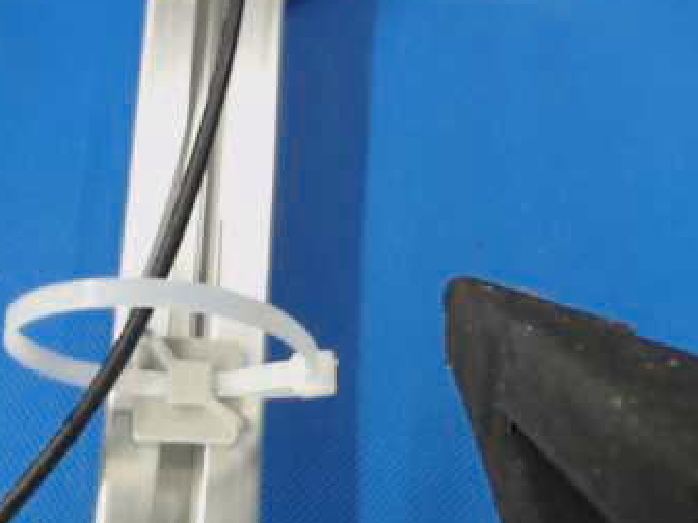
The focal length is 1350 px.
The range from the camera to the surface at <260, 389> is twenty-four centimetres.
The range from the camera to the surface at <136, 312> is twenty-five centimetres.
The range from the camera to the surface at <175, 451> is twenty-five centimetres.
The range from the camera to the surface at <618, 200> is thirty-two centimetres.
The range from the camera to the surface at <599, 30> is thirty-four centimetres.
